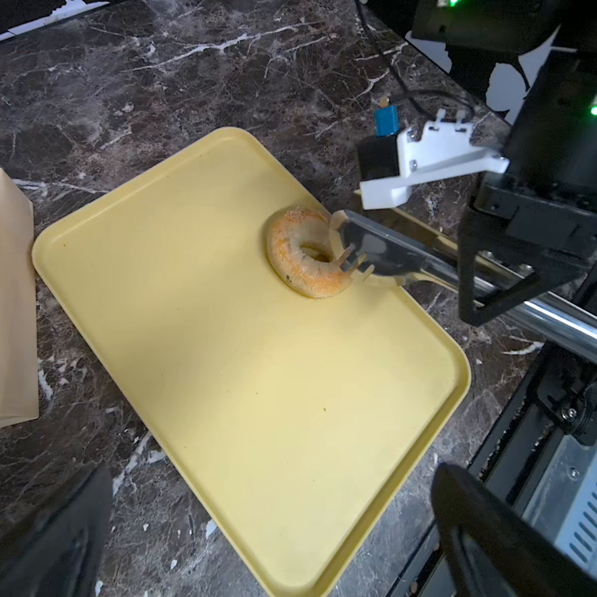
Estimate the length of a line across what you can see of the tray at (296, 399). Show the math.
Physical size: about 39.1 cm
Opposite edges: (147, 171), (387, 503)
Size in pixels = sqrt((387 - 147)^2 + (503 - 171)^2) = 410 px
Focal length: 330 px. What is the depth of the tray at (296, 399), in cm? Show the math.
Depth = focal length * physical size / size in pixels = 330 * 39.1 / 410 = 31.5 cm
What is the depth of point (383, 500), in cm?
28.9
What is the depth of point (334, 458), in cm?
30.0
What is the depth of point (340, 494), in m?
0.290
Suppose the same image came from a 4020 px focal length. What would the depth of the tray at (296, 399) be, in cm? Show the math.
Depth = focal length * physical size / size in pixels = 4020 * 39.1 / 410 = 383.4 cm
